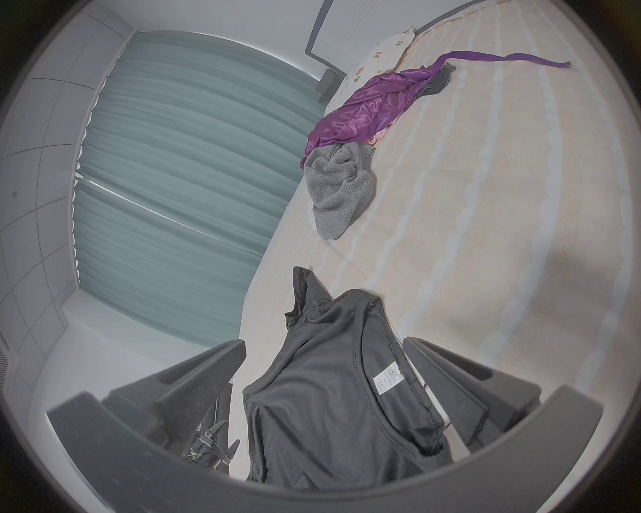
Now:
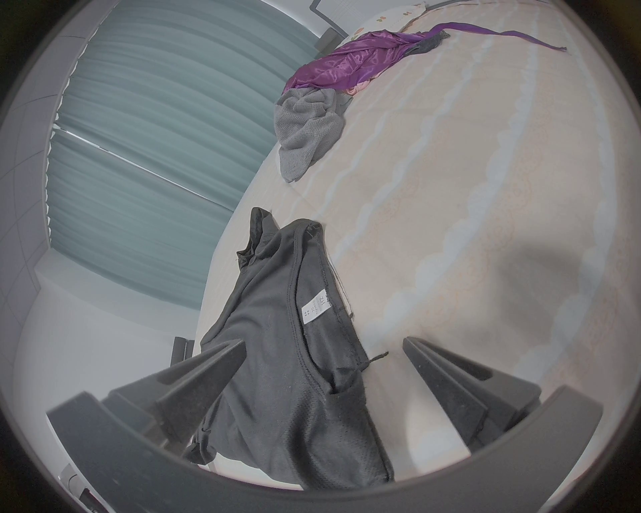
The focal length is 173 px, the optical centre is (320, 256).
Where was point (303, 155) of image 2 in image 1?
[342, 216]
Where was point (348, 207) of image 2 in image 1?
[405, 280]
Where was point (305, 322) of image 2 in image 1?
[380, 392]
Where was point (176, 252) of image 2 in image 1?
[206, 297]
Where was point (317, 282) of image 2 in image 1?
[385, 354]
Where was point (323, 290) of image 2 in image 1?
[393, 362]
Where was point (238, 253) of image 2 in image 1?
[286, 315]
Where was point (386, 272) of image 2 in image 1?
[453, 348]
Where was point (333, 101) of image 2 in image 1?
[358, 155]
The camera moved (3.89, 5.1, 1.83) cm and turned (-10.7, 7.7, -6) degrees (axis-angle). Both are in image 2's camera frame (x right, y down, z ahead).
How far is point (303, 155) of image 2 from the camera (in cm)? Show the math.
Match in image 1: (342, 216)
Lens distortion: too large to triangulate
Depth by eye ≈ 27.3 cm
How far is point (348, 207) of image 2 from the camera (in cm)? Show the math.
Match in image 1: (405, 280)
Lens distortion: too large to triangulate
Depth by eye ≈ 17.4 cm
